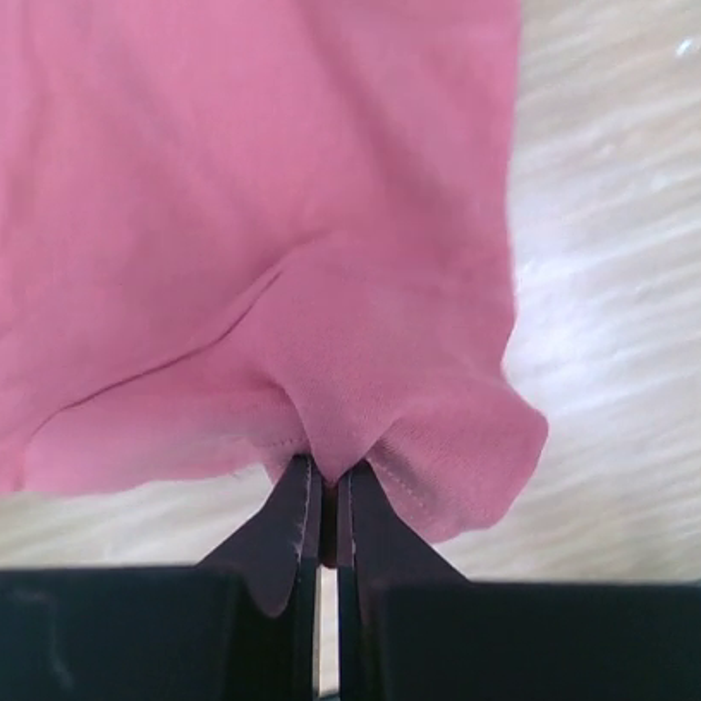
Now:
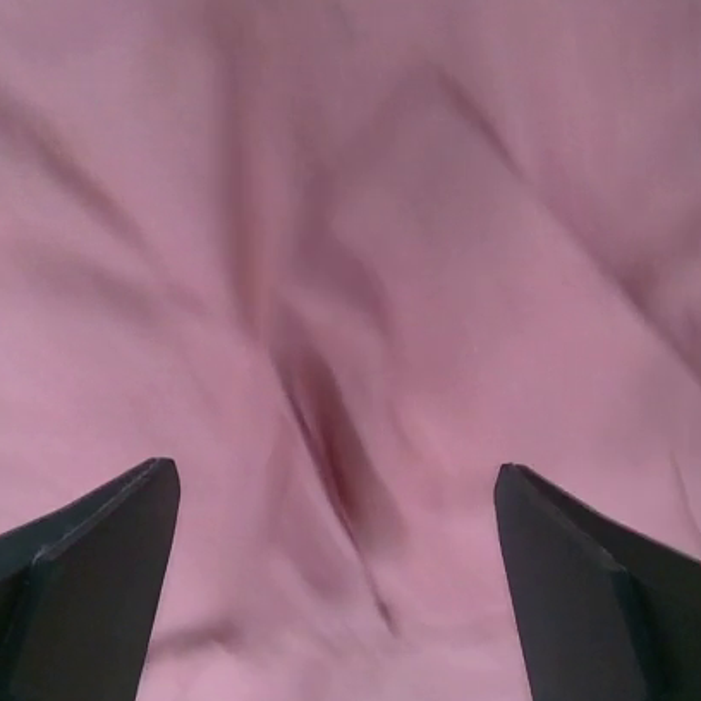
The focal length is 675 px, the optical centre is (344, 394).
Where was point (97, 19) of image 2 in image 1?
out of view
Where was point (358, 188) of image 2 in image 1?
out of view
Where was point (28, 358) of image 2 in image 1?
out of view
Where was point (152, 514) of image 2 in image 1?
on the gripper
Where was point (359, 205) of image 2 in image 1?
out of view
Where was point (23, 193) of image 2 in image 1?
out of view
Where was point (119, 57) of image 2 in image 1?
out of view
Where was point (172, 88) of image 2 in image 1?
out of view
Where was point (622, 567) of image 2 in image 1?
on the gripper
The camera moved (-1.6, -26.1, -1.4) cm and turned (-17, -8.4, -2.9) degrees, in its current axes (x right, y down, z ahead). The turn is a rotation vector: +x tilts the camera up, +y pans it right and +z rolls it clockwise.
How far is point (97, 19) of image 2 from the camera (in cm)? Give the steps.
Match in image 1: out of view, so can't triangulate
Estimated depth ≈ 18.7 cm
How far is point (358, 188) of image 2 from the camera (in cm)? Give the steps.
Match in image 1: out of view, so can't triangulate
Estimated depth ≈ 19.7 cm
